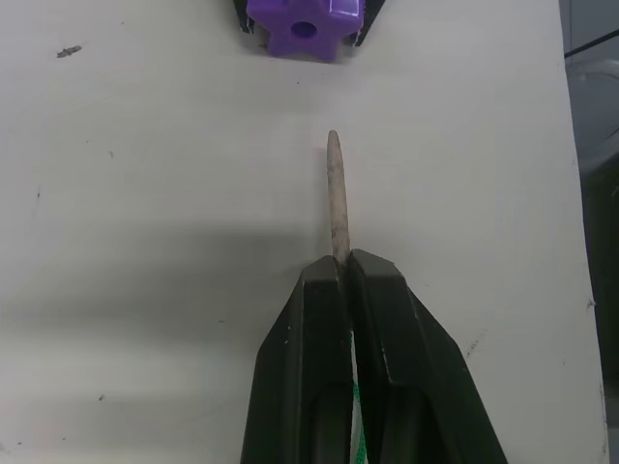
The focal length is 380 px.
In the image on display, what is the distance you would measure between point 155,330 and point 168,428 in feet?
0.083

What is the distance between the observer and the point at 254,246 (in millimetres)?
107

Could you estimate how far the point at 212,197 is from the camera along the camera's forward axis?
0.109 metres

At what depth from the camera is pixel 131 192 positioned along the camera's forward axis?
0.108 metres

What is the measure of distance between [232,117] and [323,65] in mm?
34

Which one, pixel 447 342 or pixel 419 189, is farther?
pixel 419 189

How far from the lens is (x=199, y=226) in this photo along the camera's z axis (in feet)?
0.352

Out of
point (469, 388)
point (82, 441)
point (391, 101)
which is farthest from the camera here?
point (391, 101)

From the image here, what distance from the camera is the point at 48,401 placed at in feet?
0.316

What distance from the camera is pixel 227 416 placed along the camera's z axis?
0.098 metres

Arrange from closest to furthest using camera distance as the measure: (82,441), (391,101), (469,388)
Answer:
(469,388) < (82,441) < (391,101)

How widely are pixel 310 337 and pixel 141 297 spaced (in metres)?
0.060

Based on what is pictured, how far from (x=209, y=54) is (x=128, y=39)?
2.6 centimetres

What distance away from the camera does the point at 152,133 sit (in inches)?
4.41

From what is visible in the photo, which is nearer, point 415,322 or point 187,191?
point 415,322

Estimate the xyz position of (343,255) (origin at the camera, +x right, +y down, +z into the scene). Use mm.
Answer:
(9, 7, 101)

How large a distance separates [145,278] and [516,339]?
0.106 metres

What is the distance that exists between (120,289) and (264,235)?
0.042 meters

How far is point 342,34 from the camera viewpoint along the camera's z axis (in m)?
0.110

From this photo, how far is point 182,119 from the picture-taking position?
114 millimetres

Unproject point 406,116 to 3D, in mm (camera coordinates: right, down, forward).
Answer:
(30, -36, 119)

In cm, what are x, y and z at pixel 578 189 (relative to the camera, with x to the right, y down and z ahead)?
(8.6, -1.3, 12.0)

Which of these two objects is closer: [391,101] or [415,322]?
[415,322]
